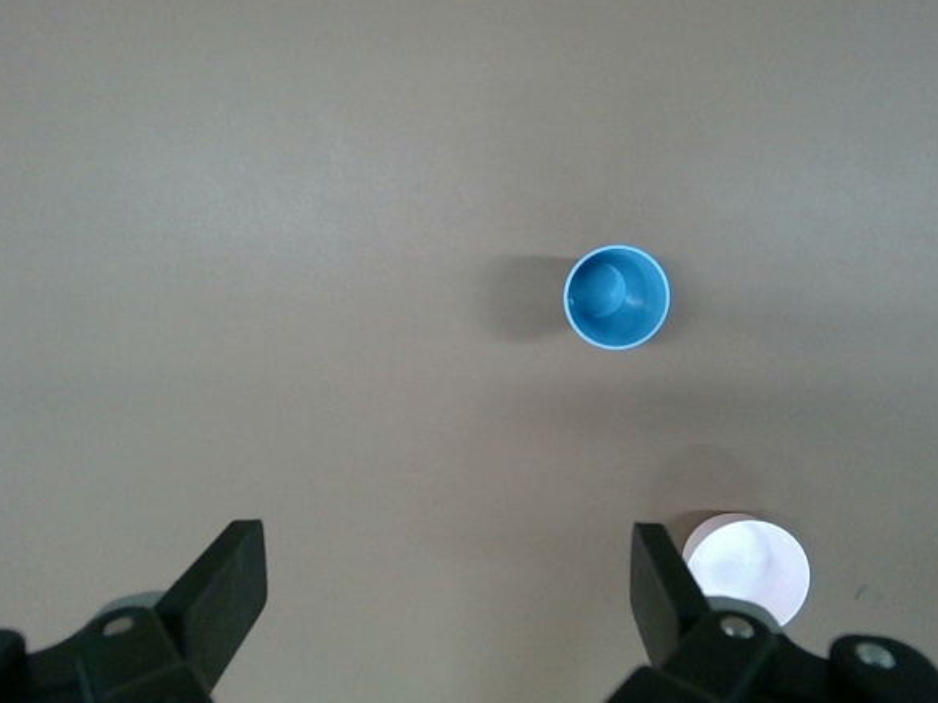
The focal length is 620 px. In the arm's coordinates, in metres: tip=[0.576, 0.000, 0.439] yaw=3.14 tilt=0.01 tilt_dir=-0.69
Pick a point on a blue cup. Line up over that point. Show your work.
Blue cup: pixel (615, 289)
Spot straight below the gripper: (481, 353)
Error right in the picture ≈ 0.128 m
Error up in the picture ≈ 0.059 m
Picture right, in the arm's axes = (cos(yaw), sin(yaw)) = (cos(3.14), sin(3.14)) = (-1.000, 0.002)
Picture up, in the arm's axes = (-sin(yaw), cos(yaw)) = (-0.002, -1.000)
Move = error right * picture right + error up * picture up = 0.128 * (-1.000, 0.002) + 0.059 * (-0.002, -1.000) = (-0.128, -0.059) m
Target = tip + move = (0.576, 0.000) + (-0.128, -0.059) = (0.448, -0.059) m
Distance to move = sqrt((-0.128)^2 + (-0.059)^2) = 0.141 m
Lined up already (within 0.02 m)? 0.141 >= 0.02, so no
